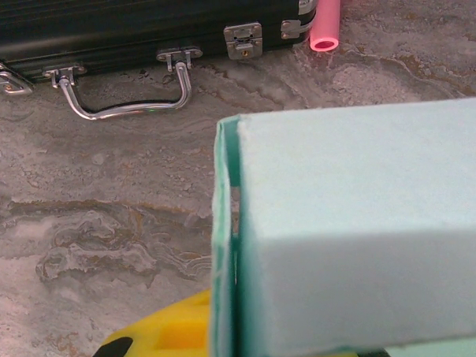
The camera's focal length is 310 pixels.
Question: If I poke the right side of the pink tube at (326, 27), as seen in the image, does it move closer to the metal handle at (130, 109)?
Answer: yes

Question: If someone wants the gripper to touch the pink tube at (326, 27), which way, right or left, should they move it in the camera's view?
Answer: right

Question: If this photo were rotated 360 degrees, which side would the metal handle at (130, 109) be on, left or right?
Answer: left

